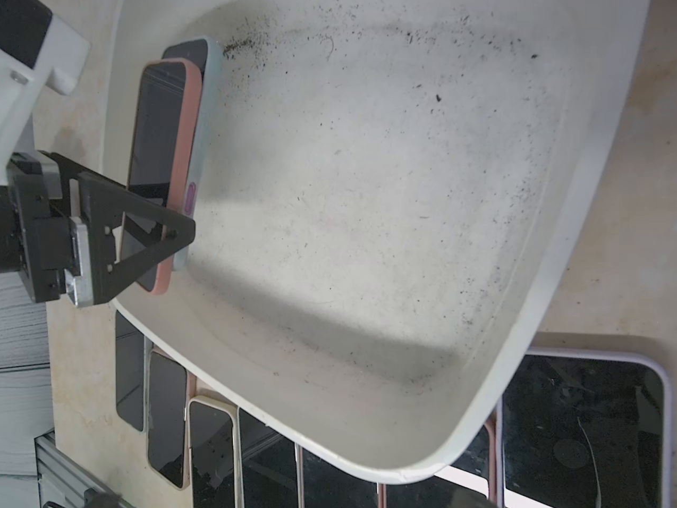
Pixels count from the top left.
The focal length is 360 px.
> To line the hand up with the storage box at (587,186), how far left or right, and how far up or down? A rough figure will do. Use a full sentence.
To center the storage box at (587,186) on the tool axis, the gripper moves 114 mm right and 60 mm up.
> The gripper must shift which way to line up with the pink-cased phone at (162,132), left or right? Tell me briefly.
The pink-cased phone at (162,132) lies to the gripper's left.
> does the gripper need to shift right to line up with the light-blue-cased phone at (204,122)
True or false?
false
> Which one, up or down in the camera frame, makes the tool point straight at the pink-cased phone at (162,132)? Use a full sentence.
In the wrist camera image, pointing straight at the pink-cased phone at (162,132) requires the gripper to move up.
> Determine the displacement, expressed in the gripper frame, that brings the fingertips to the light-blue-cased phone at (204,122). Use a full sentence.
Move the gripper 61 mm left, 74 mm up and 204 mm forward.
